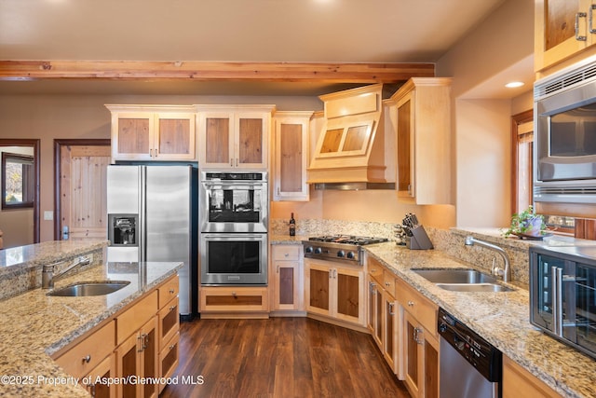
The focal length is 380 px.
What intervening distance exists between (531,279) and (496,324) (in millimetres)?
246

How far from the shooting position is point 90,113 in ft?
16.0

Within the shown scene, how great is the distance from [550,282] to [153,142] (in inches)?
159

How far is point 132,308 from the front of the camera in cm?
202

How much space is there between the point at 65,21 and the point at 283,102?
99.6 inches

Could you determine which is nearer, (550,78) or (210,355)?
(550,78)

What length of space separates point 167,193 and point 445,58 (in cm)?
312

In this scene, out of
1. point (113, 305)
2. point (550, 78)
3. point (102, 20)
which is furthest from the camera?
point (102, 20)

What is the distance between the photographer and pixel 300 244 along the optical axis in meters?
4.28

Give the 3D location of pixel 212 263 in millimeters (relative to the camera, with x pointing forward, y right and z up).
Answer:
(4230, -952, -718)

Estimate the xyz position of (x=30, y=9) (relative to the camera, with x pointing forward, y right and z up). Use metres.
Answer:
(2.66, -1.88, 1.33)

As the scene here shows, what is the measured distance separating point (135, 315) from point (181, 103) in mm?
3407

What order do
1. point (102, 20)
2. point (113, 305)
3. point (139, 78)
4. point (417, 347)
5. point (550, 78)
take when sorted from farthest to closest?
point (139, 78), point (102, 20), point (417, 347), point (113, 305), point (550, 78)

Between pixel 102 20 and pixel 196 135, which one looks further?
pixel 196 135

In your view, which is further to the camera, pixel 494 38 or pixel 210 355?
pixel 210 355

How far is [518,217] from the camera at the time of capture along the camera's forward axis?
2.46 meters

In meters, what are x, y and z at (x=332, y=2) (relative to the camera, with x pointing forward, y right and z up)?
(2.57, 0.24, 1.33)

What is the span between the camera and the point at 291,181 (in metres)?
4.54

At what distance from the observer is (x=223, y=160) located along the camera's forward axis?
4289 millimetres

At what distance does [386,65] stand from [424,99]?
65cm

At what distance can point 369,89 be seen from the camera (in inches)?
153

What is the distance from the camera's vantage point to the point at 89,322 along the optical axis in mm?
1556

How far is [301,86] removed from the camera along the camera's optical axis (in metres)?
4.38
